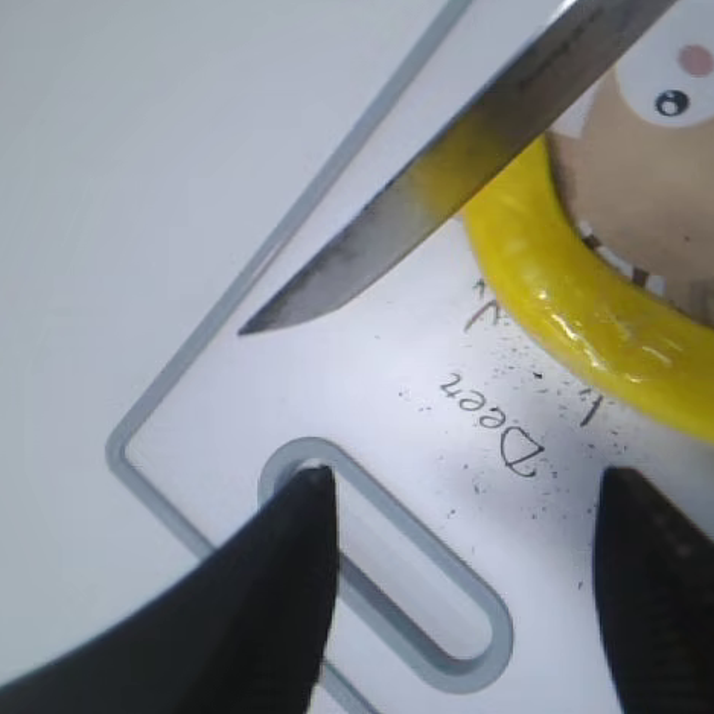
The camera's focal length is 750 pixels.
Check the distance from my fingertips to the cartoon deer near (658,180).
Around 182 mm to the cartoon deer near (658,180).
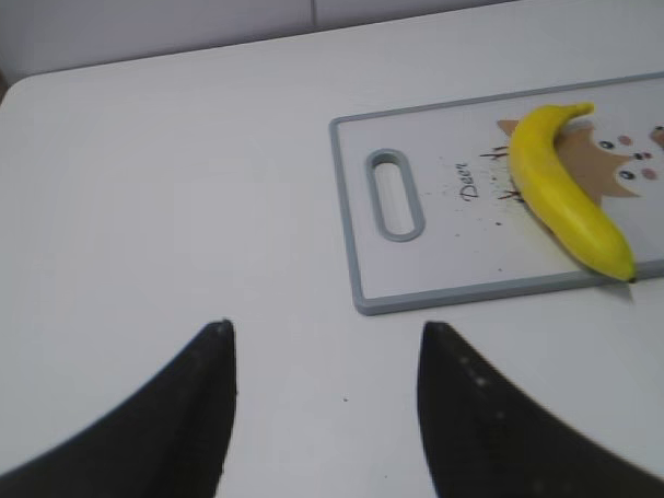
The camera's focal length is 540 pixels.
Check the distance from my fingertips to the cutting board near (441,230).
Around 331 mm to the cutting board near (441,230).
